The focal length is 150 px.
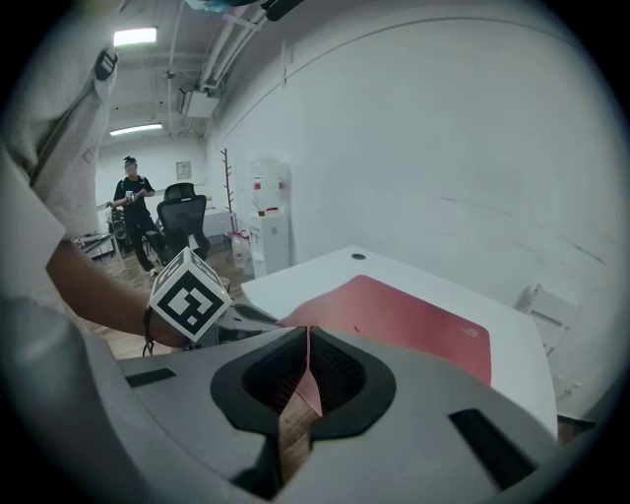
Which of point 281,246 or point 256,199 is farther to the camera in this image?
point 281,246

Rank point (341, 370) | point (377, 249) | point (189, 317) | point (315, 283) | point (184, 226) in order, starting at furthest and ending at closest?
point (184, 226)
point (377, 249)
point (315, 283)
point (189, 317)
point (341, 370)

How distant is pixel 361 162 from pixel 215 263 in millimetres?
2555

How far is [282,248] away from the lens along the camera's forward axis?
1365 millimetres

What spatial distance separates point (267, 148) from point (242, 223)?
125.6cm

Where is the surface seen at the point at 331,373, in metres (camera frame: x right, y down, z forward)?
(0.012, 0.073, 0.077)

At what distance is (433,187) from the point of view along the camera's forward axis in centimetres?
52.7

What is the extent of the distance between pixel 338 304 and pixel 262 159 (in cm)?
121.6

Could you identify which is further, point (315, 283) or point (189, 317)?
point (315, 283)

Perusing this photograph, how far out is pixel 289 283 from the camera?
0.462 meters

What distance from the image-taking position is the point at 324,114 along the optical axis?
77.9cm

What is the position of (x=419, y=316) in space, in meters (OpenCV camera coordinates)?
(0.274, 0.160, 0.319)

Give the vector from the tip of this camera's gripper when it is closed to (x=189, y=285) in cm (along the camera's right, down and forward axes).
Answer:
(-11.6, -2.1, 1.7)

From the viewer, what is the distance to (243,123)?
5.026 feet

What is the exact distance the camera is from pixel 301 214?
119.1 cm

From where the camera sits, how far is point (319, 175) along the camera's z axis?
962mm

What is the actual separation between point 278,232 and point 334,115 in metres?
0.980

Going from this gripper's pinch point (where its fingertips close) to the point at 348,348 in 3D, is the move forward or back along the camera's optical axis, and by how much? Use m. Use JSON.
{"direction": "back", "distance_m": 0.033}

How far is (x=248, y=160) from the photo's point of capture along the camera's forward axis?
1.625 m

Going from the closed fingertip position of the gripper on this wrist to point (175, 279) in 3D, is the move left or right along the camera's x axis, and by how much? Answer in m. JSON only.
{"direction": "left", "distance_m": 0.127}

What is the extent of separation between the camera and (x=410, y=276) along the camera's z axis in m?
0.507

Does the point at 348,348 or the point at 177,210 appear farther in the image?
the point at 177,210

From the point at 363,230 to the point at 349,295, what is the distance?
0.539 metres

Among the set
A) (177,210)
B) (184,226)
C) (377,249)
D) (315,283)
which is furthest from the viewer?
(184,226)

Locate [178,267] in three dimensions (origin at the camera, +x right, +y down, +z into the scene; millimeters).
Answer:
(-134, 14, 121)

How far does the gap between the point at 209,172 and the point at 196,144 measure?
4.073 feet

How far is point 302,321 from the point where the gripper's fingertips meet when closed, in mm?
238
